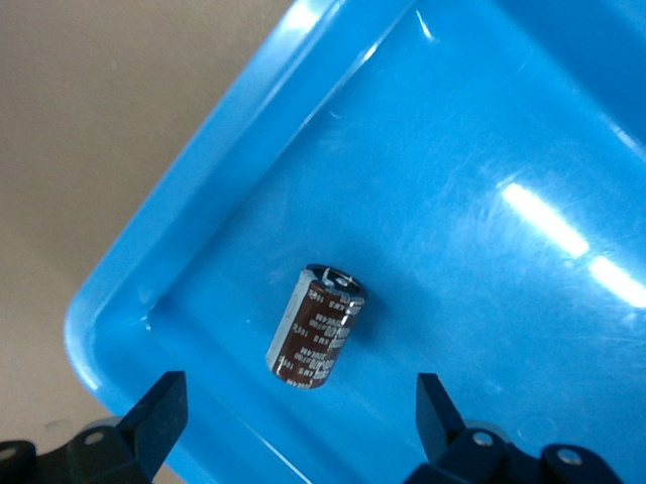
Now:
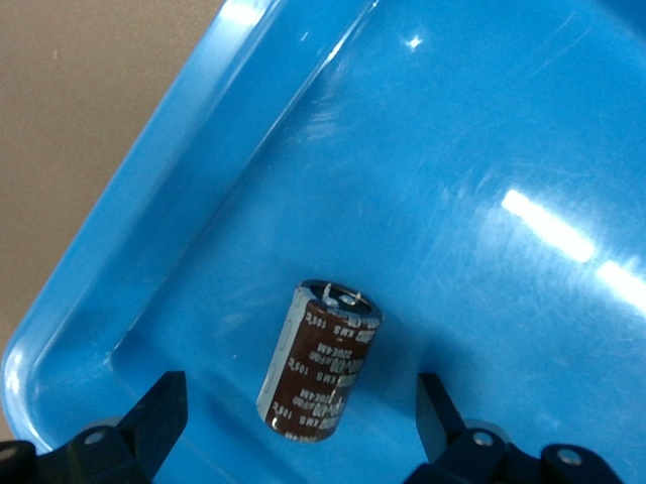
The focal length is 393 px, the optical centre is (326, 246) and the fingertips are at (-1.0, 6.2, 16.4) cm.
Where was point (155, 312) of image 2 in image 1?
[185, 280]
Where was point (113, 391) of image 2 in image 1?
[149, 342]
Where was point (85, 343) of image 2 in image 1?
[129, 303]
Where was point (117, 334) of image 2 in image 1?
[154, 297]
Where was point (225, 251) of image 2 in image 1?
[246, 234]
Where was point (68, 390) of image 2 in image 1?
[115, 338]
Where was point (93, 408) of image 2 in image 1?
[134, 353]
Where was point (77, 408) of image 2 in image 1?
[122, 352]
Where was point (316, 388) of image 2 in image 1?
[313, 347]
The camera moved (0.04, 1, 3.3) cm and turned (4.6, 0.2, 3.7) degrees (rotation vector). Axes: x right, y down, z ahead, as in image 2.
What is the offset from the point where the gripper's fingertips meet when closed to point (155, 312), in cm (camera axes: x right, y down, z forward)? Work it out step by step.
Same point in image 1: (185, 280)
Lens distortion: small
Corrected for the turn = (185, 280) rotated by (-4.6, -0.2, -3.7) degrees = (185, 321)
Disparity in x = 185 − 155 = 30 px
Pixels from centre = 185 − 326 = -141 px
Depth = (focal length × move right − pixels from centre × move ahead) ÷ disparity = (393 × 0.04 − (-141) × 3.3) ÷ 30 = (15.72 − (-465.3)) ÷ 30 = 481.02 ÷ 30 = 16.0 cm
Right of the camera = (x − centre x) × depth ÷ focal length = (155 − 326) × 16.0 ÷ 393 = -7.0 cm
Down from the camera = (y − centre y) × depth ÷ focal length = (312 − 246) × 16.0 ÷ 393 = 2.7 cm
Offset = (right, down, depth) − fingertips = (-7.0, 2.7, 16.0) − (-1.0, 6.2, 16.4) = (-6.0, -3.5, -0.4) cm
Is that point where the fingertips would close? no
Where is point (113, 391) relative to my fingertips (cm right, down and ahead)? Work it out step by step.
Same point in image 1: (149, 342)
Lens distortion: small
Corrected for the turn = (149, 342) rotated by (-4.6, -0.2, -3.7) degrees = (151, 388)
Disparity in x = 151 − 113 = 38 px
Pixels from centre = 151 − 326 = -175 px
Depth = (focal length × move right − pixels from centre × move ahead) ÷ disparity = (393 × 0.04 − (-175) × 3.3) ÷ 38 = (15.72 − (-577.5)) ÷ 38 = 593.22 ÷ 38 = 15.6 cm
Right of the camera ≈ -8.6 cm
Down from the camera ≈ 5.9 cm
Offset = (right, down, depth) − fingertips = (-8.6, 5.9, 15.6) − (-1.0, 6.2, 16.4) = (-7.6, -0.3, -0.8) cm
Is that point where the fingertips would close? no
